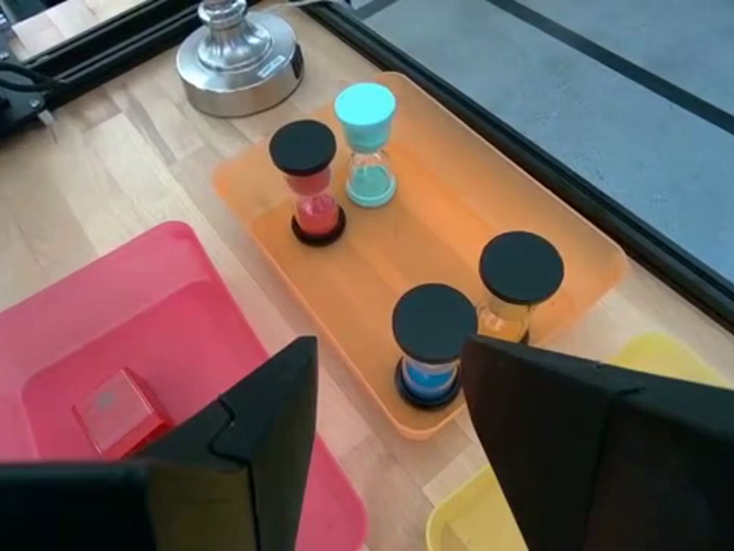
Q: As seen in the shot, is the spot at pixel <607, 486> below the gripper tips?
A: Yes.
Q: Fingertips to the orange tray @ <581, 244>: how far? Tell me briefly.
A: That's about 33.1 cm.
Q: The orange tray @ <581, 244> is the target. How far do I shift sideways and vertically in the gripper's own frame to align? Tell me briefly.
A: It's 17.0 cm to the right and 5.7 cm down.
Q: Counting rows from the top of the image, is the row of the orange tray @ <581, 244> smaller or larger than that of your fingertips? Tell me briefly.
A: The row number is smaller for the orange tray @ <581, 244>.
